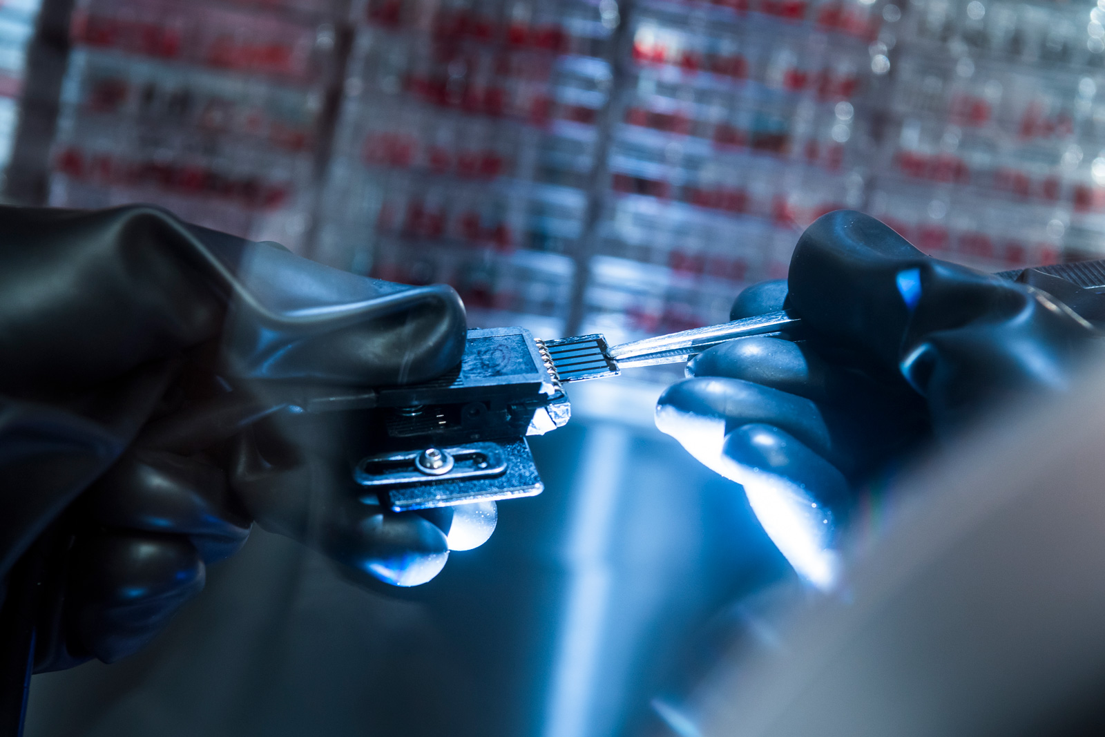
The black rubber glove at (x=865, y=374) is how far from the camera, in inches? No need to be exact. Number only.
10

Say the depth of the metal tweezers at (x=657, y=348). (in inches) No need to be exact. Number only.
10

